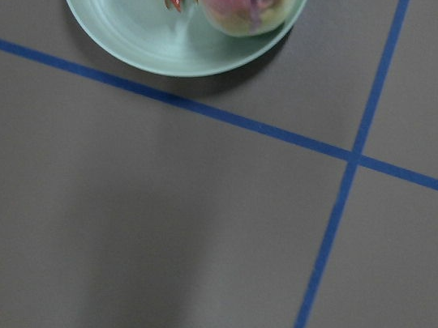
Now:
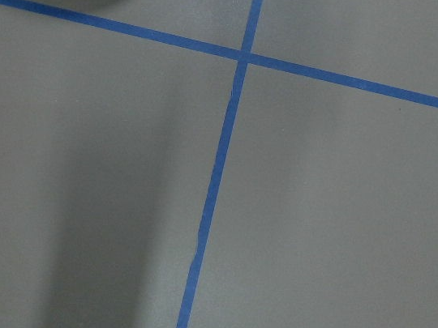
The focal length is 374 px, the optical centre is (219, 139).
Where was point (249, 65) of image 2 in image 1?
[359, 167]
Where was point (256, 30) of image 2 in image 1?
[369, 130]
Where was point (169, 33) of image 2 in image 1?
[278, 127]
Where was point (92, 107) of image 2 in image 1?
[192, 200]
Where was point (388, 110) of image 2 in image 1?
out of view
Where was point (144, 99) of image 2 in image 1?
[247, 195]
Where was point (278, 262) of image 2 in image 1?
out of view
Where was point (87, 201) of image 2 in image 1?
[179, 301]
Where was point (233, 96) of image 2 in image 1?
[340, 200]
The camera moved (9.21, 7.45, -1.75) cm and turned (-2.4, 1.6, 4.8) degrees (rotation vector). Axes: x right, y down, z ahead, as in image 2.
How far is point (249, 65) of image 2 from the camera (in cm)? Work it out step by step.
Same point in image 1: (359, 167)
Lens distortion: small
With the camera's turn undone = (359, 167) rotated by (2.4, -1.6, -4.8) degrees = (348, 140)
Disparity in x = 348 - 249 = 99 px
Pixels from centre = 348 - 219 = 129 px
Depth = (focal length * move right - pixels from centre * move ahead) / disparity = (374 * 9.21 - 129 * (-1.75)) / 99 = (3444.54 - (-225.75)) / 99 = 3670.29 / 99 = 37.1 cm
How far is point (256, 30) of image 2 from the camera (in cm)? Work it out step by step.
Same point in image 1: (369, 130)
Lens distortion: small
With the camera's turn undone = (369, 130) rotated by (2.4, -1.6, -4.8) degrees = (355, 102)
Disparity in x = 355 - 256 = 99 px
Pixels from centre = 355 - 219 = 136 px
Depth = (focal length * move right - pixels from centre * move ahead) / disparity = (374 * 9.21 - 136 * (-1.75)) / 99 = (3444.54 - (-238)) / 99 = 3682.54 / 99 = 37.2 cm
